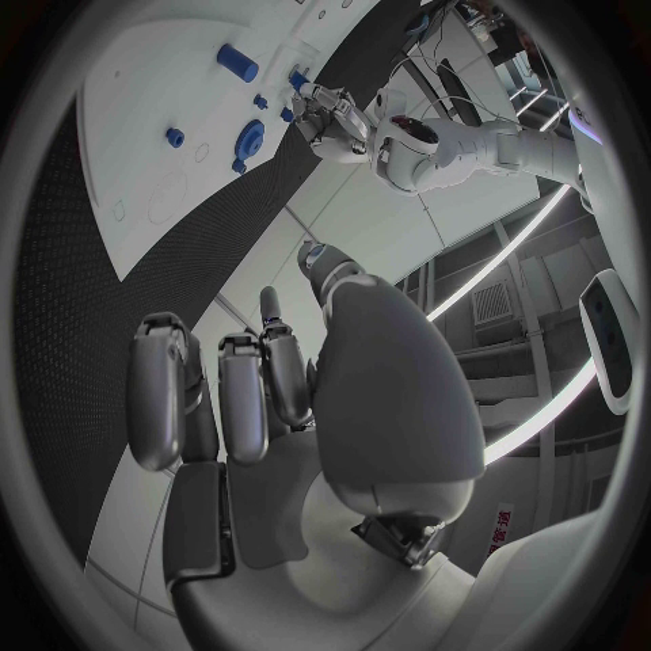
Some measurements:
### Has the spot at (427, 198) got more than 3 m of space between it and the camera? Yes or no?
no

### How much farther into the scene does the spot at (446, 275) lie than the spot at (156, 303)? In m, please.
3.22 m

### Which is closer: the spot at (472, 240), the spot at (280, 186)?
the spot at (280, 186)

